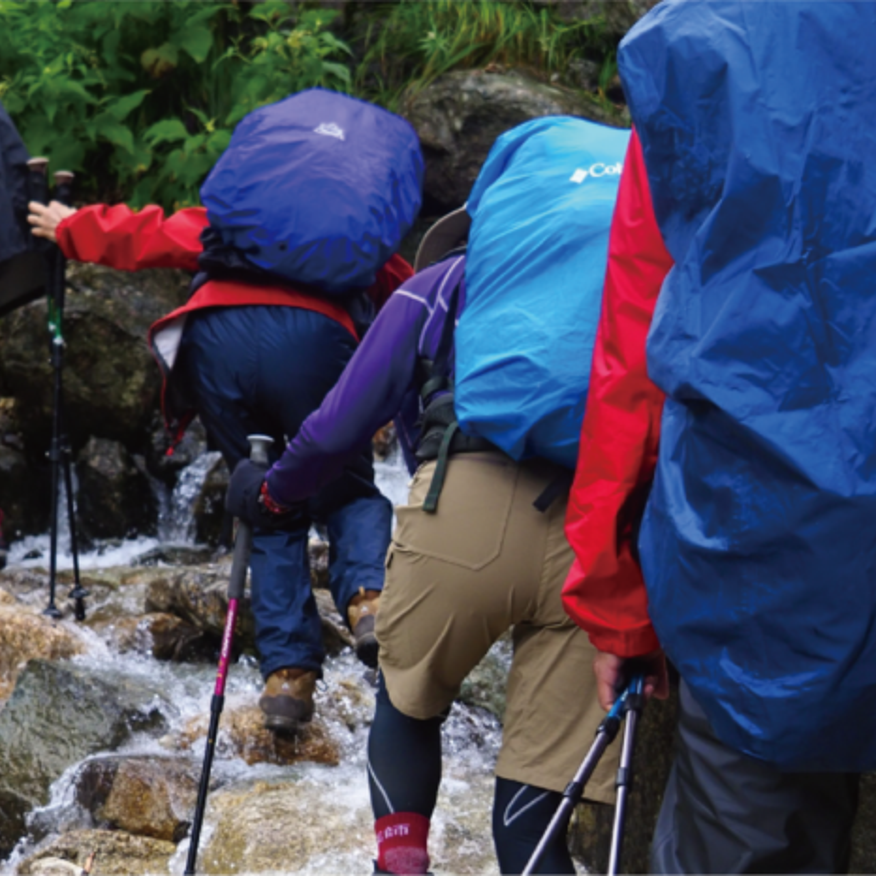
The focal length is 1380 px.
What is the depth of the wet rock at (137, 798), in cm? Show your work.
Edges: (75, 796), (196, 796)
Physical size ~ 38.3 cm
Apparent size = 196 - 75 = 121 px
Distance = focal length * physical size / apparent size = 1380 * 38.3 / 121 = 436.8 cm
